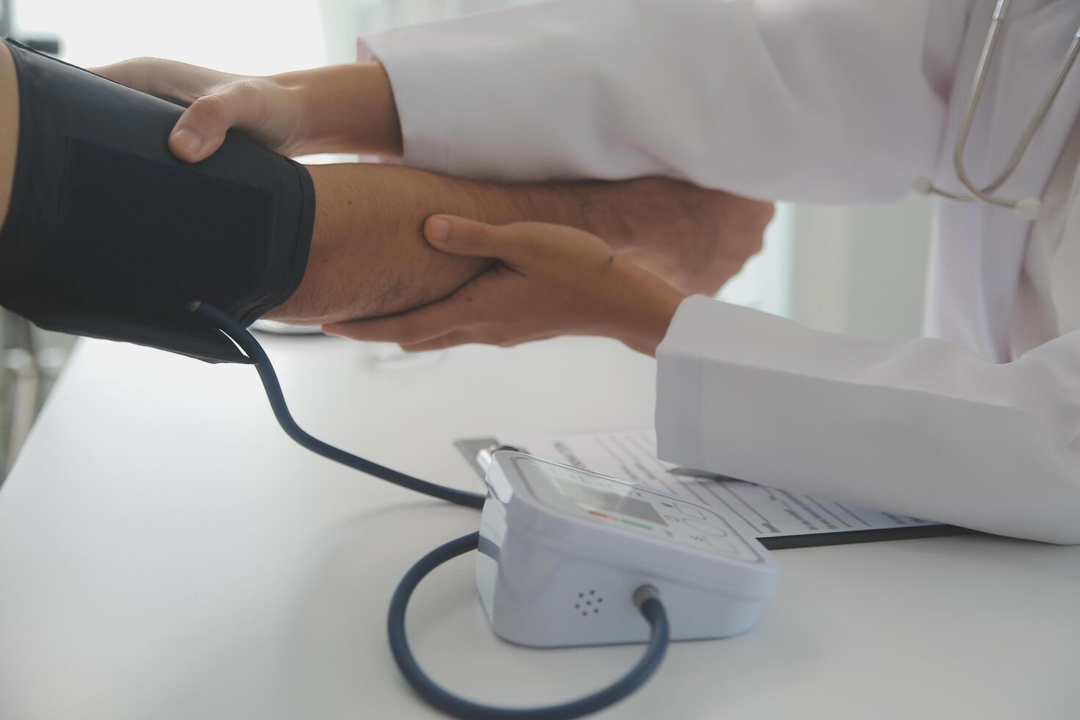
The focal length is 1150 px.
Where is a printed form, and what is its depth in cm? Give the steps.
Position in the image: (707, 488)
Opposite edges: (505, 436), (937, 524)
Size in the image = √((937 - 505)² + (524 - 436)²) = 441 px
Physical size ≈ 23.6 cm
Distance from the camera = focal length · physical size / size in the image = 1150 · 23.6 / 441 = 61.5 cm
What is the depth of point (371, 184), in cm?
63.5
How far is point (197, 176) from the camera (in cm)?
52.4
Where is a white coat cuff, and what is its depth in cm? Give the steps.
Position in the image: (414, 96)
Opposite edges: (389, 31), (443, 173)
Size in the image = √((443 - 389)² + (173 - 31)²) = 152 px
Physical size ≈ 8.9 cm
Distance from the camera = focal length · physical size / size in the image = 1150 · 8.9 / 152 = 67.3 cm
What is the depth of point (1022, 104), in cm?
67.9
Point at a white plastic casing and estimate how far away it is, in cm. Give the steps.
Position in the image: (608, 559)
Opposite edges: (480, 538), (774, 588)
Size in the image = √((774 - 480)² + (588 - 538)²) = 298 px
Physical size ≈ 12.0 cm
Distance from the camera = focal length · physical size / size in the image = 1150 · 12.0 / 298 = 46.3 cm
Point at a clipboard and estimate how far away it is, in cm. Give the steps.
Position in the image: (769, 541)
Opposite edges: (454, 446), (976, 533)
Size in the image = √((976 - 454)² + (533 - 446)²) = 529 px
Physical size ≈ 26.3 cm
Distance from the camera = focal length · physical size / size in the image = 1150 · 26.3 / 529 = 57.2 cm
